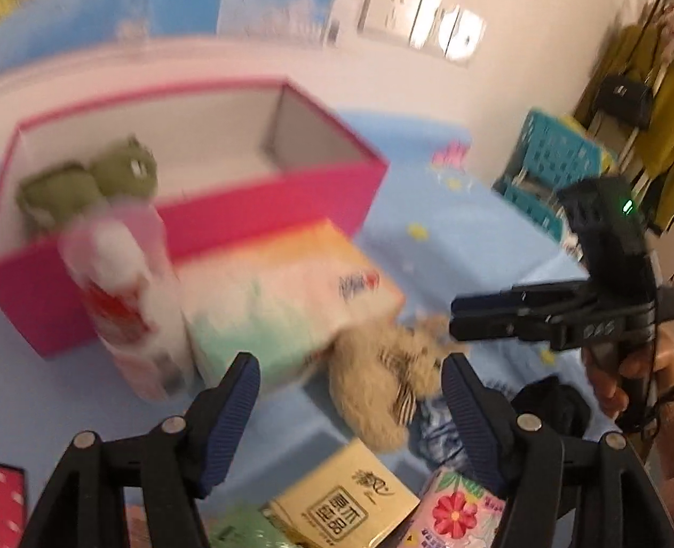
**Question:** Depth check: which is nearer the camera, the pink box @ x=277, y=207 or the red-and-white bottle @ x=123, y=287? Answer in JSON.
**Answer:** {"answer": "red-and-white bottle"}

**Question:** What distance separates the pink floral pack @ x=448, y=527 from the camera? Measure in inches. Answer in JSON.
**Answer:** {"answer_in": 4.9}

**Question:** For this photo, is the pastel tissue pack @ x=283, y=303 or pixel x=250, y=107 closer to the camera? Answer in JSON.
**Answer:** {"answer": "pastel tissue pack @ x=283, y=303"}

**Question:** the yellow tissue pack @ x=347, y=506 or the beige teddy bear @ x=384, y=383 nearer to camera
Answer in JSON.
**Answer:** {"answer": "yellow tissue pack"}

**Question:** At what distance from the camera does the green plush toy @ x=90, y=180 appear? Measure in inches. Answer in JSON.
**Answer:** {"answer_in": 7.7}

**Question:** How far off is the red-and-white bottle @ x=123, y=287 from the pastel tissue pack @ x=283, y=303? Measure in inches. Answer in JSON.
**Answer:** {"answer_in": 3.4}

